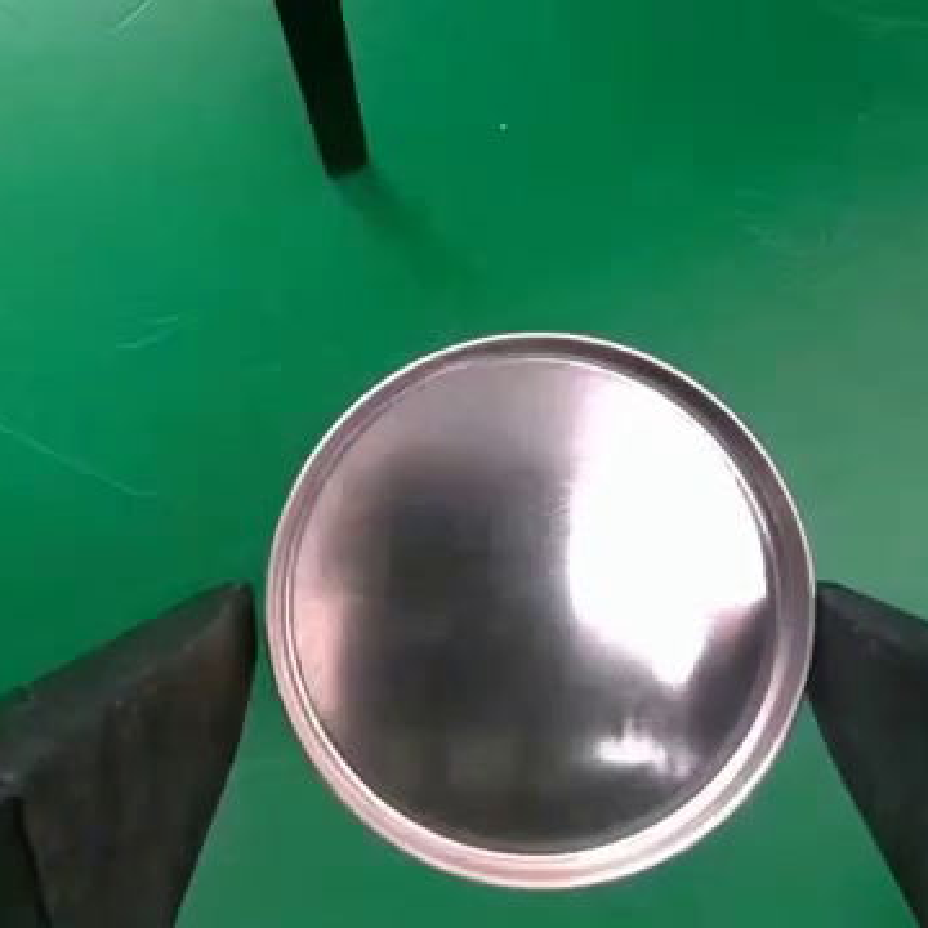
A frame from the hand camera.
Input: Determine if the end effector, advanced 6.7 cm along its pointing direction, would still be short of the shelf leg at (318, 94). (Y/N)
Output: Y
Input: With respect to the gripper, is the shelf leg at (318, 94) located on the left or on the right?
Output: left
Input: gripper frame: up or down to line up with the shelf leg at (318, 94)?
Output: up
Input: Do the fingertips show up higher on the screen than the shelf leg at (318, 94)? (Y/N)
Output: N
